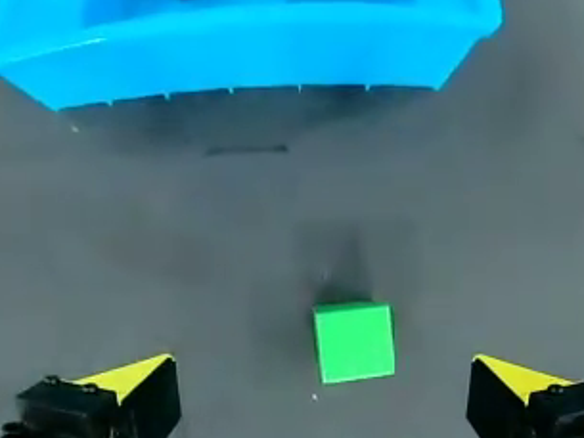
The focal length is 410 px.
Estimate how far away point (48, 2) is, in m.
0.156
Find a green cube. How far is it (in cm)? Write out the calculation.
Pixel: (353, 329)
Endpoints: (316, 345), (390, 337)
Size in pixels = sqrt((390 - 316)^2 + (345 - 337)^2) = 74 px
Real size ≈ 2.9 cm
Distance = focal length * real size / size in pixels = 410 * 2.9 / 74 = 16.1 cm
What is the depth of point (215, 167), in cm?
18.3
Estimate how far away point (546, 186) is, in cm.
19.6
